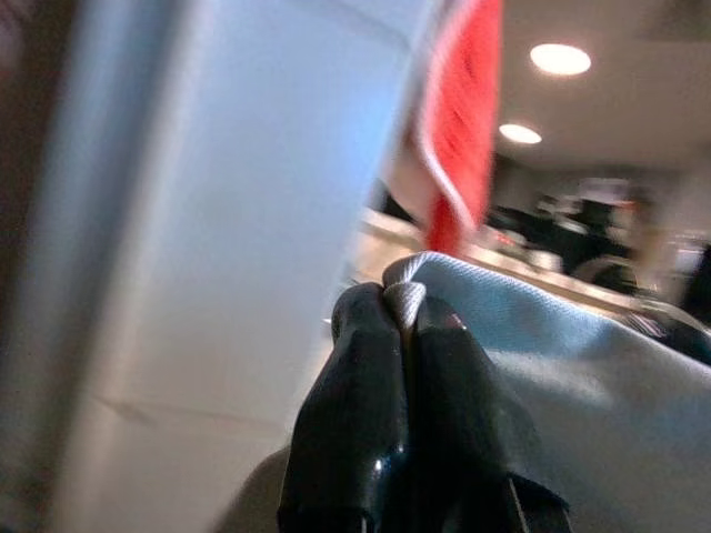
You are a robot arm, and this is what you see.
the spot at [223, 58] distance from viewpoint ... 28 cm
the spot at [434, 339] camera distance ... 7 cm
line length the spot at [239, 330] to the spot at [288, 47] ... 19 cm
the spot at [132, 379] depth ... 30 cm
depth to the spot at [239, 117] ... 29 cm
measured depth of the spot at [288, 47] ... 29 cm
